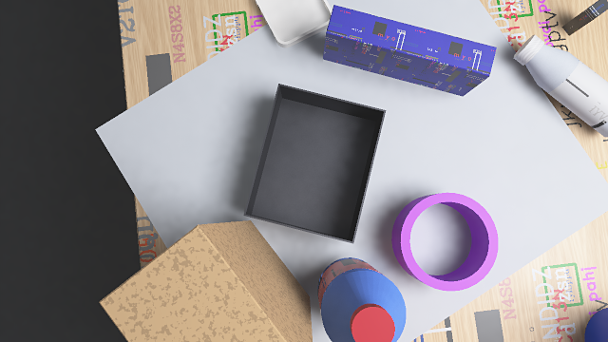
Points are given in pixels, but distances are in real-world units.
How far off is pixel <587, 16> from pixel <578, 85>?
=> Around 7.2 cm
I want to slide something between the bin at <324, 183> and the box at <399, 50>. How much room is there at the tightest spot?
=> Around 5.0 cm
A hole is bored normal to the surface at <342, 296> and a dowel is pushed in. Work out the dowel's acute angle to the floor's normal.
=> Around 59°
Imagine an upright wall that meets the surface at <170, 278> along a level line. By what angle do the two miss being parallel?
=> Around 90°
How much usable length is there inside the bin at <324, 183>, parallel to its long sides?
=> Around 13.0 cm
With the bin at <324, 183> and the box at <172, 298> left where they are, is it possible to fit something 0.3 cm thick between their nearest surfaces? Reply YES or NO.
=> YES
